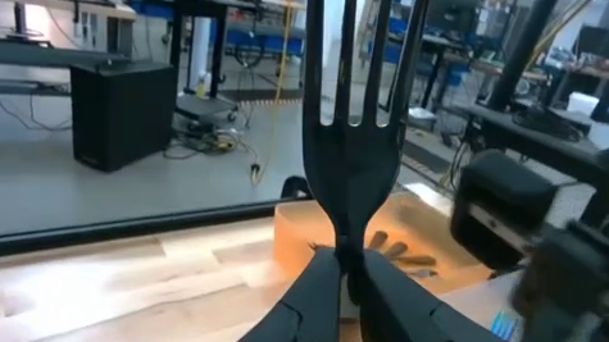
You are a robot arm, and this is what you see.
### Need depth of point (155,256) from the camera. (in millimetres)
Depth: 495 mm.

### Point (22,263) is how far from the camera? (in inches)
Looks like 17.3 in.

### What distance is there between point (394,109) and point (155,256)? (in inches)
18.0 in

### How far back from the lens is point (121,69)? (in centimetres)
The camera is 238.2 cm from point (121,69).

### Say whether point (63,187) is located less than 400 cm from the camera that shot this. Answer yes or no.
yes

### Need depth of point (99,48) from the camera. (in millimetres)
Its depth is about 2969 mm.

